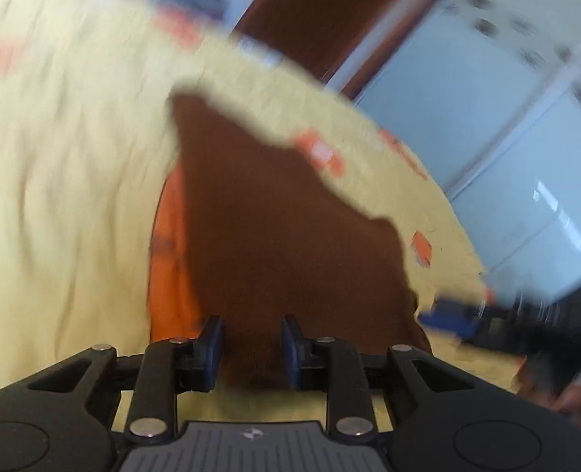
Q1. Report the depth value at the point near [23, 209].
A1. The distance from the camera to the point near [23, 209] is 0.16 m.

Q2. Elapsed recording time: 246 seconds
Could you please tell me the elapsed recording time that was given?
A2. 246 seconds

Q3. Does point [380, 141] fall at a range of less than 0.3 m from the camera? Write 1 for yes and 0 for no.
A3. 0

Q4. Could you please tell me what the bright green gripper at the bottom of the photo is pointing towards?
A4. The gripper at the bottom is black rather than green, and it points towards a dark brown shape on a pale surface.

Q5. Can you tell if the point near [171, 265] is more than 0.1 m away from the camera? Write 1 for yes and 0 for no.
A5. 1

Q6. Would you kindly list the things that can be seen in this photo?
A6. There is a black gripper, a pale yellowish surface with reddish marks, a dark brown shape with an orange strip beside it, and a blurry dark object at the right edge.

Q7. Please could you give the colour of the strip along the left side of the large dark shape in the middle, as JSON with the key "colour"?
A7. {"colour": "orange"}

